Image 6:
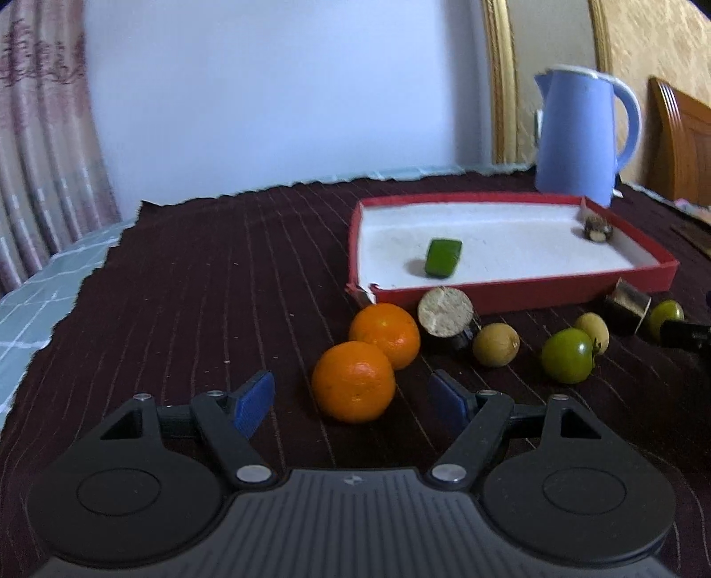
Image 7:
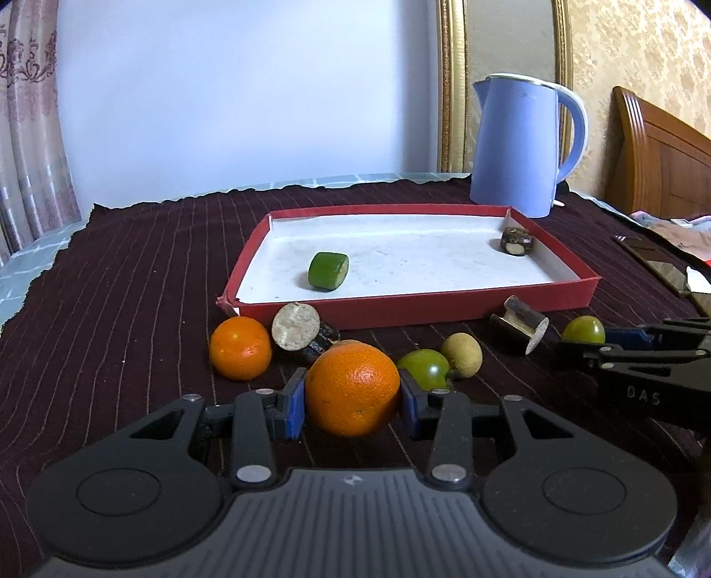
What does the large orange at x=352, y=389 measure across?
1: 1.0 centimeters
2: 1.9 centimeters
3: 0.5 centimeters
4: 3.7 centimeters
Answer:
4: 3.7 centimeters
